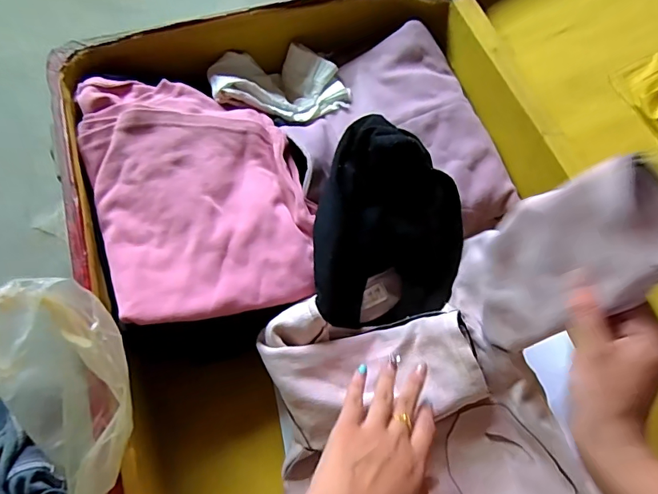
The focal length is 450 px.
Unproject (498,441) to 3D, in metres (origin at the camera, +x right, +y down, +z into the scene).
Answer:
(0.171, 0.196, 0.454)

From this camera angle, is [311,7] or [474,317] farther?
[311,7]

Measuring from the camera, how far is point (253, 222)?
45.7 centimetres

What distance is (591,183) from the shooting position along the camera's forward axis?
0.28 meters

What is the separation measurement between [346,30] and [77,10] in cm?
44.3

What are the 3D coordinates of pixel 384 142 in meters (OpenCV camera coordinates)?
(0.054, -0.101, 0.438)

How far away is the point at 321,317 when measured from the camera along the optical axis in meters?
0.43

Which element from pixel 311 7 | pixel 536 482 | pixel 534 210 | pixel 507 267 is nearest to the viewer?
pixel 534 210

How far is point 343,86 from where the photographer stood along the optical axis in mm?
574

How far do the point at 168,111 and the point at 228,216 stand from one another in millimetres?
132

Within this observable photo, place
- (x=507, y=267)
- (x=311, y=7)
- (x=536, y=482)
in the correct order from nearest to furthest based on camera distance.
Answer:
(x=507, y=267), (x=536, y=482), (x=311, y=7)

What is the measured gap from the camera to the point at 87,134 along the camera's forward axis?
0.47m

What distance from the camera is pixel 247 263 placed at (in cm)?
44.5

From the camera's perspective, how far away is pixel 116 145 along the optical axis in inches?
18.04

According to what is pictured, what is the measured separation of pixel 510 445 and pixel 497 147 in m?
0.34

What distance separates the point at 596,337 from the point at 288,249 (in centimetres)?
27.4

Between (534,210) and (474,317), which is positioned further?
(474,317)

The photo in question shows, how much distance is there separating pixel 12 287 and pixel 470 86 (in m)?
0.53

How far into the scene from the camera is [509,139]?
1.744 feet

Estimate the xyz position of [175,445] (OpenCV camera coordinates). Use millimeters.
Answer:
(-156, 201, 456)

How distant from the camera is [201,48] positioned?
55.6 centimetres

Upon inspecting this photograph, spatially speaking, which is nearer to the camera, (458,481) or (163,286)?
(163,286)

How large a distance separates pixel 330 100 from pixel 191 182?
0.21 metres
